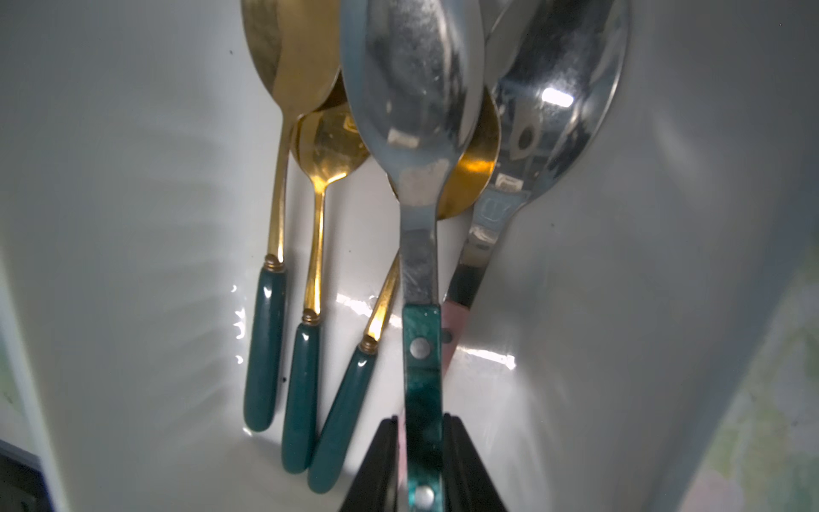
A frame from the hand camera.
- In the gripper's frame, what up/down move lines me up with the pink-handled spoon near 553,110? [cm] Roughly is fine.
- 9 centimeters up
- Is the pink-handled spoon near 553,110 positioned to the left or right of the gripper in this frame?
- Right
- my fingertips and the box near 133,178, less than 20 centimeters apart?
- Yes
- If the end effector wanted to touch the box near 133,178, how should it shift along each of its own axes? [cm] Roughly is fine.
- 9 centimeters left, 7 centimeters up and 3 centimeters forward
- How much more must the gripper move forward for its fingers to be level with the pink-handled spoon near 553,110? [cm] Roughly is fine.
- 4 centimeters
